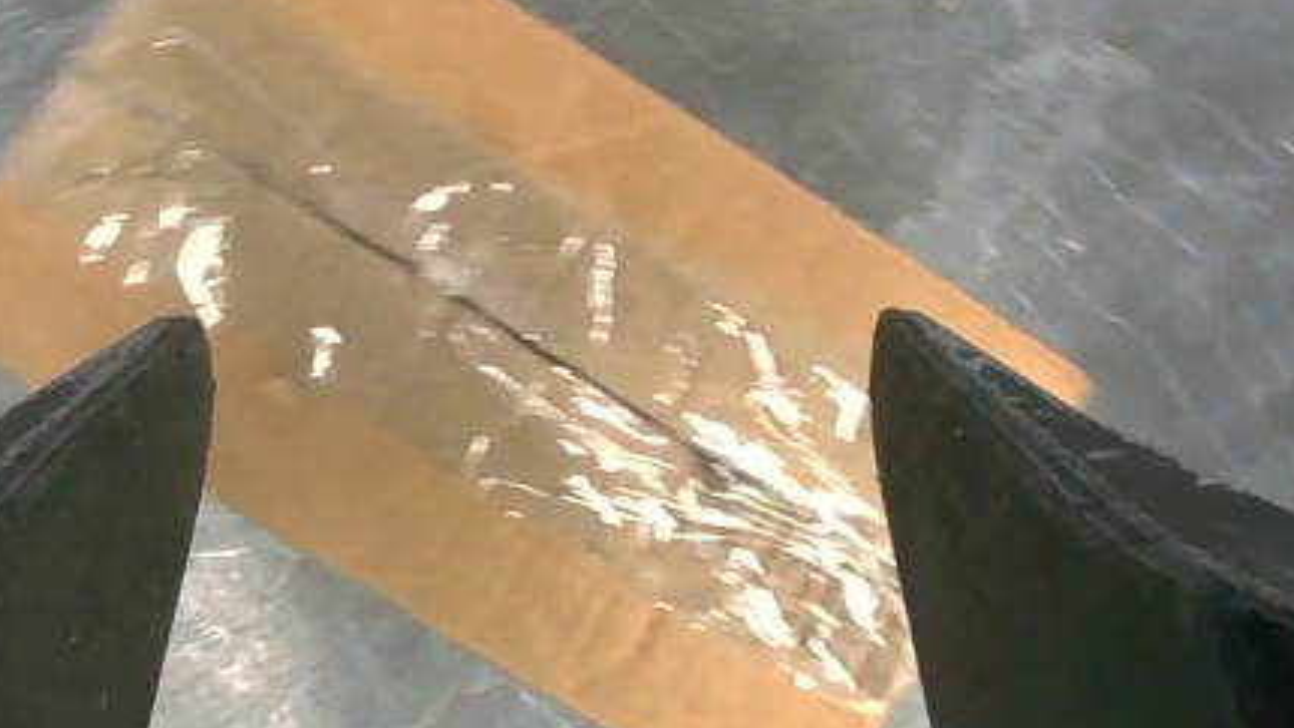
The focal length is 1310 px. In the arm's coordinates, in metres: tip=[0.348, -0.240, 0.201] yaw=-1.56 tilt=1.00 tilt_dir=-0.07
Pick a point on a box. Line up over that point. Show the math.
Box: at (537, 308)
Spot straight below the gripper: (495, 343)
Error right in the picture ≈ 0.007 m
Error up in the picture ≈ 0.006 m
Picture right, in the arm's axes = (cos(yaw), sin(yaw)) = (cos(-1.56), sin(-1.56)) = (0.011, -1.000)
Picture up, in the arm's axes = (-sin(yaw), cos(yaw)) = (1.000, 0.011)
Move = error right · picture right + error up · picture up = 0.007 · (0.011, -1.000) + 0.006 · (1.000, 0.011) = (0.006, -0.007) m
New position = tip + move = (0.348, -0.240) + (0.006, -0.007) = (0.354, -0.247) m
Length of the move = √(0.006² + (-0.007)²) = 0.009 m
Lined up before the move (within 0.02 m)? 0.009 < 0.02, so yes
